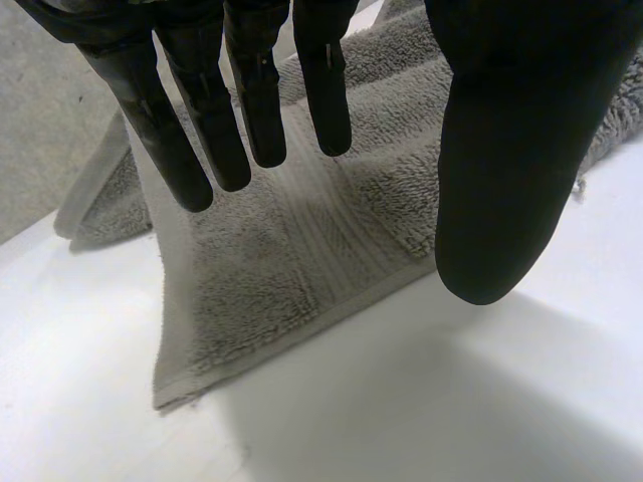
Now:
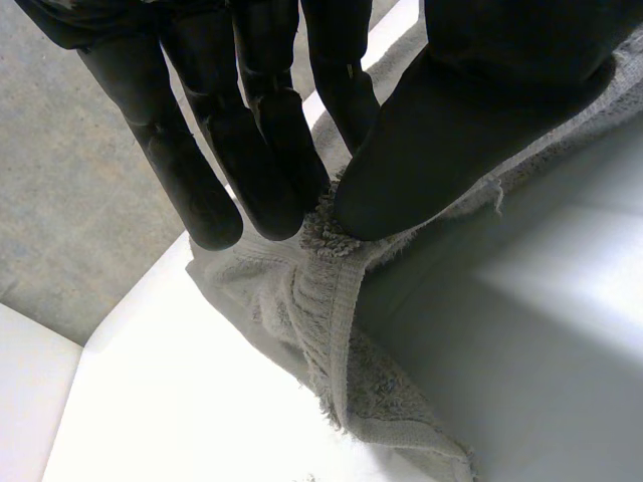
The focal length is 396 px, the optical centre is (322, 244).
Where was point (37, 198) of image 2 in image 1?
out of view
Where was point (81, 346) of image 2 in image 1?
out of view
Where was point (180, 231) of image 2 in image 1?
[64, 200]
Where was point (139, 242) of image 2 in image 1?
[3, 203]
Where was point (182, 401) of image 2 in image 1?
out of view
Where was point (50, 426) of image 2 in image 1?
out of view
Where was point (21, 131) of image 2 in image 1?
out of view
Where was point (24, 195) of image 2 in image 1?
out of view
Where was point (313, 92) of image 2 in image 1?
hidden
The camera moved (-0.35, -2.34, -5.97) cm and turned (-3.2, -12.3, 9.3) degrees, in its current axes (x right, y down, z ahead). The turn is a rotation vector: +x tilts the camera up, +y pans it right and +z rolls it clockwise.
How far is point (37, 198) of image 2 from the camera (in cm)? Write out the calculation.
Match in image 1: out of view, so can't triangulate
Depth ≈ 58.9 cm
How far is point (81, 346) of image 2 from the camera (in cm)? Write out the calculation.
Match in image 1: out of view, so can't triangulate
Depth ≈ 64.8 cm
